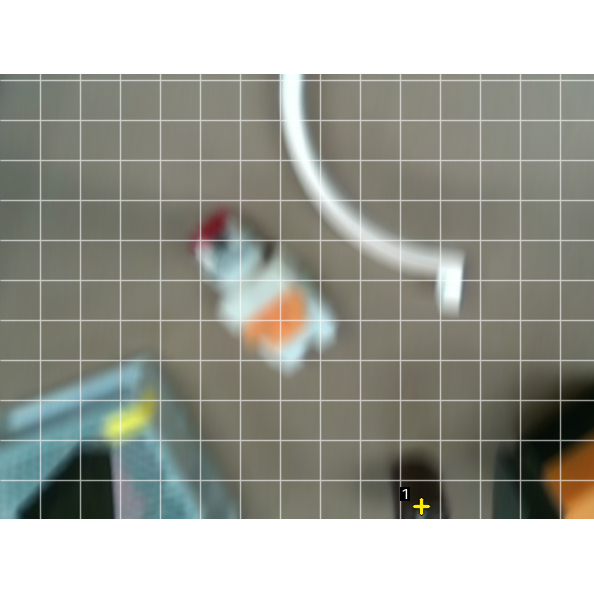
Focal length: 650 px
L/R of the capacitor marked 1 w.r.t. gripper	right
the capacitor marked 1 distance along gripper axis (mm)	151
